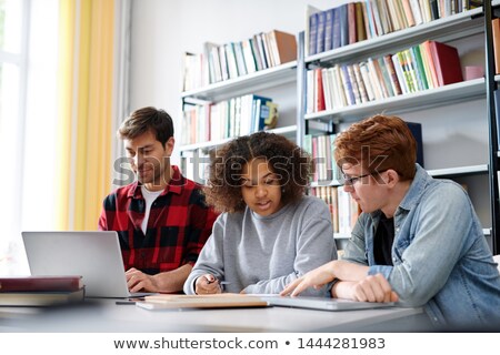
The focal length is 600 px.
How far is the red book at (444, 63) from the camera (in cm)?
254.9
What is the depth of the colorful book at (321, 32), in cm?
298.4
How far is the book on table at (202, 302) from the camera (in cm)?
114.6
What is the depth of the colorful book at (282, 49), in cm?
320.9
